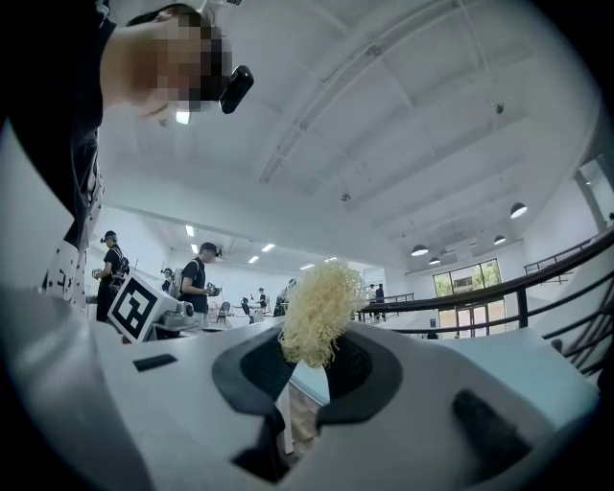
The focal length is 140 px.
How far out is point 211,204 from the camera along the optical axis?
2.40 m

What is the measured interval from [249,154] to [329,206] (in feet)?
8.31

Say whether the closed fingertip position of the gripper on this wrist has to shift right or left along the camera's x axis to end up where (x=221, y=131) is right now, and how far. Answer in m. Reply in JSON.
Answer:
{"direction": "left", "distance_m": 1.537}

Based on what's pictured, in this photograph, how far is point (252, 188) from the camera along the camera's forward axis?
115.11 inches

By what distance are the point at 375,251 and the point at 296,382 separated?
5492 millimetres

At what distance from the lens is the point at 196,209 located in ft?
7.29

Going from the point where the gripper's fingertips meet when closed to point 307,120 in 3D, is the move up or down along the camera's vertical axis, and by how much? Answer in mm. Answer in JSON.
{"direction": "up", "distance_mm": 2026}

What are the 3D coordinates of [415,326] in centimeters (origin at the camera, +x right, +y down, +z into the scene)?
(582.1, 435.3, 632.0)

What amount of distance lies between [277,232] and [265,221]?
14.68 inches

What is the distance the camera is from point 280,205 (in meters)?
3.27

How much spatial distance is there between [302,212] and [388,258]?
174.81 inches

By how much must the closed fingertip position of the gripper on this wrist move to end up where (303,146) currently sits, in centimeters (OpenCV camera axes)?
(-11.0, -201.4, 237.1)

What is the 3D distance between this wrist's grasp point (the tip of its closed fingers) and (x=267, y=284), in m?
6.89

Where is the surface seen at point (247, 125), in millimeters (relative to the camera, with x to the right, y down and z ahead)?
(-1028, -2039, 1886)

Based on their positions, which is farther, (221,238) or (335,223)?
(221,238)

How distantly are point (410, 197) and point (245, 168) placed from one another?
457.6cm

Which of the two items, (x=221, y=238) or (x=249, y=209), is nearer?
(x=249, y=209)

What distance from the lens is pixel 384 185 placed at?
11.419 feet

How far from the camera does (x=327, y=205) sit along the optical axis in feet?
13.51

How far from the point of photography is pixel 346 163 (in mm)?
2881

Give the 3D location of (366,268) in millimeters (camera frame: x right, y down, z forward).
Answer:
(2582, 998, 6368)

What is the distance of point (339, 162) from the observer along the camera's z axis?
2875 mm

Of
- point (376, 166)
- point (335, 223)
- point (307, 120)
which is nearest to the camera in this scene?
point (307, 120)

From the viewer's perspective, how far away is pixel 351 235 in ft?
15.02

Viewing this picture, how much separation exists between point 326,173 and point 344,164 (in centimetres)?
46.5

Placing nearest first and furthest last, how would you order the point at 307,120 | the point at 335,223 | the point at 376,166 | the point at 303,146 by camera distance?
the point at 307,120
the point at 303,146
the point at 376,166
the point at 335,223

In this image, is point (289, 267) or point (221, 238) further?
point (289, 267)
